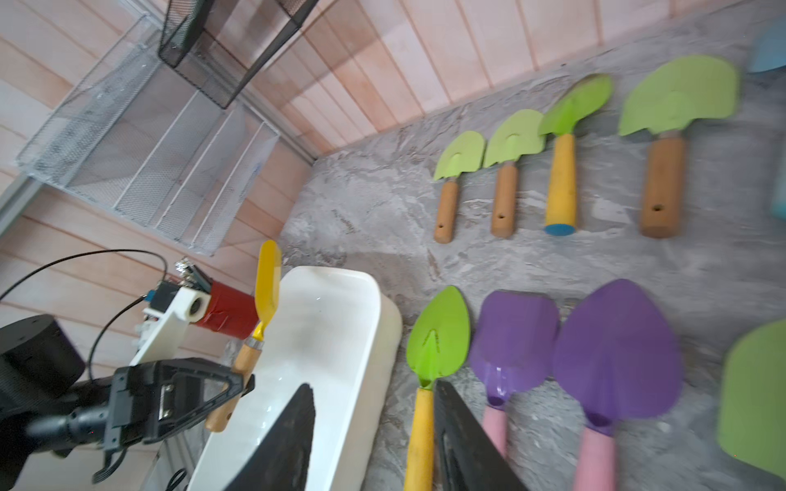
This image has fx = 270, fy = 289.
The yellow handle at (x=561, y=207), left or right of the fingertips, and how much in millimetres? Tell me briefly.
175 mm right, approximately.
Relative to where the hand is now, is the purple shovel at (x=511, y=348) left or right? Answer in a sentence.
I'd say right.
State the lateral offset of the green blade at (x=438, y=345) with respect to the gripper tips. Answer in millimetres. Tell me briefly.
61 mm right, roughly.
Going 300 mm along the direction the fingers point: short of the purple shovel at (x=511, y=348) still? Return a boolean.
False
